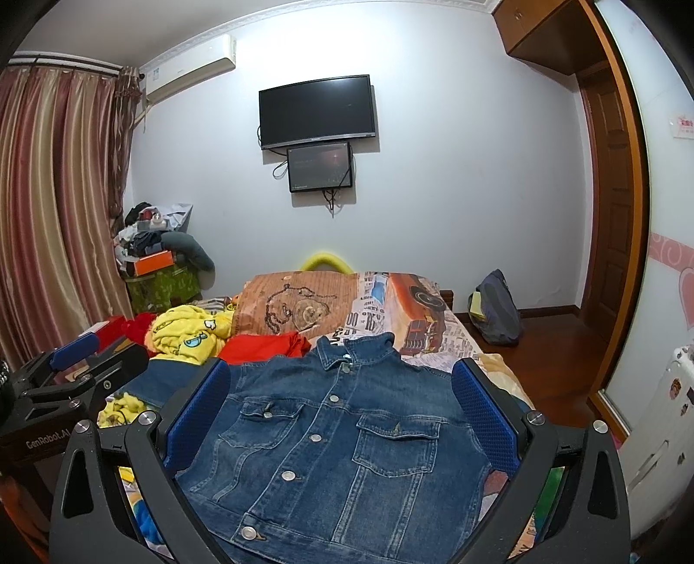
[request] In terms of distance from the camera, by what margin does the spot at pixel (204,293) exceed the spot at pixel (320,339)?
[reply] 1.34 m
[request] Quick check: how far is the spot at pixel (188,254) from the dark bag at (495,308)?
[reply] 2.06 m
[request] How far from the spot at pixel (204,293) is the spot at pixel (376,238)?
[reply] 1.38 m
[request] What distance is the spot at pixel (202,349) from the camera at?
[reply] 0.66 m
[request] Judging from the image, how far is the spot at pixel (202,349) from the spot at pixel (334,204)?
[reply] 1.24 m
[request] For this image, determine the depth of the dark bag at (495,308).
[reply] 1.46 m
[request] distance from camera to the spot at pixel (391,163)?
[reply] 1.50 m
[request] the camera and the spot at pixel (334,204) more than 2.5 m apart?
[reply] no
